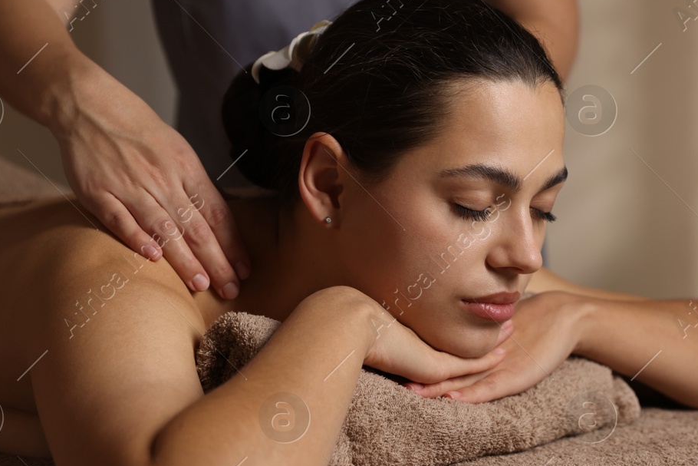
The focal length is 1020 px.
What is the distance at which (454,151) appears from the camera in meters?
0.91

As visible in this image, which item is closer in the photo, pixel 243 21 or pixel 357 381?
pixel 357 381

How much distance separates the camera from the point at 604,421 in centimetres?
97

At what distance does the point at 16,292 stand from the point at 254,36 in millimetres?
571

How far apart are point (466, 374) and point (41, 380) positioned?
1.19ft

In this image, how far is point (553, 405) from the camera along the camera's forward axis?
91 centimetres

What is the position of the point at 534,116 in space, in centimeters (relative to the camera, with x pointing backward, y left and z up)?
(-95, -17, 11)

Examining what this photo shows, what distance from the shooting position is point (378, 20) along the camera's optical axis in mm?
1014

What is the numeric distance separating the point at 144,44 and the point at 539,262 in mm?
1815

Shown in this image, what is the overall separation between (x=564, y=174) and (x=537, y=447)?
262mm

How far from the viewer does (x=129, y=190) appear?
0.97 m

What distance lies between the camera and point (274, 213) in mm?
1113

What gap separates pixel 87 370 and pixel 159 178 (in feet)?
0.89

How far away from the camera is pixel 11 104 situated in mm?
1126

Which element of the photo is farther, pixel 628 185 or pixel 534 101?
pixel 628 185

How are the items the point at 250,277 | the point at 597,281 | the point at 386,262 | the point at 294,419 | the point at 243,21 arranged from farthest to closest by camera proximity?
the point at 597,281, the point at 243,21, the point at 250,277, the point at 386,262, the point at 294,419

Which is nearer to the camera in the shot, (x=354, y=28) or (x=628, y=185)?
(x=354, y=28)

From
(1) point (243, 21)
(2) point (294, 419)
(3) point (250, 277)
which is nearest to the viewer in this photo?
(2) point (294, 419)

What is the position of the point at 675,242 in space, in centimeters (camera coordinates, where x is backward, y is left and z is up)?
(-456, -150, -4)

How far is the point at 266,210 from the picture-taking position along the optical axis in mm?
1118

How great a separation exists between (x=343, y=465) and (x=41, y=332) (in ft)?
0.90

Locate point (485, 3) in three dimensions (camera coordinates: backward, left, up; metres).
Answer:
(-1.05, -0.14, 0.24)

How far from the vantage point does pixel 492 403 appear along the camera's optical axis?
0.89 meters
